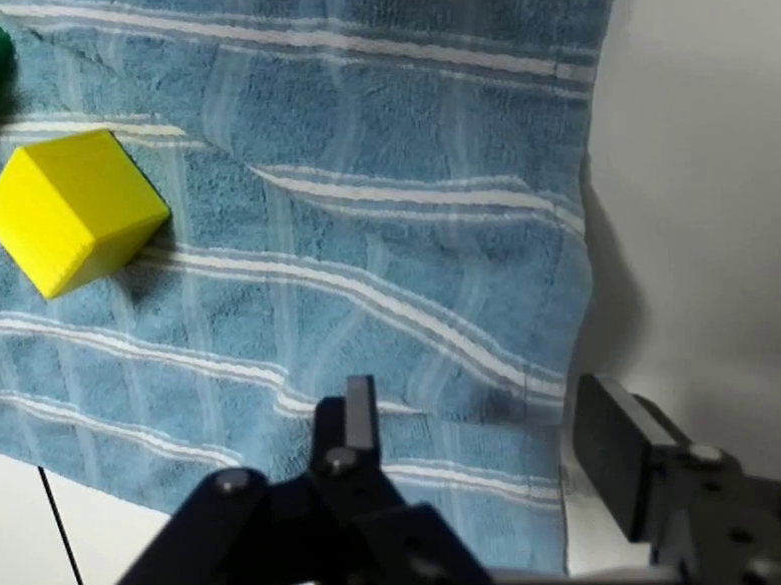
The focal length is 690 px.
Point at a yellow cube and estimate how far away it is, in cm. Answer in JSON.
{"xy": [75, 211], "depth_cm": 27.5}
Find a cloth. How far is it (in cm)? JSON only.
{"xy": [347, 113], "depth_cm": 24.1}
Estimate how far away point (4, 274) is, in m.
0.39
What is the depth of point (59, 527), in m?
0.49
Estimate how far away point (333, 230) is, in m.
0.27
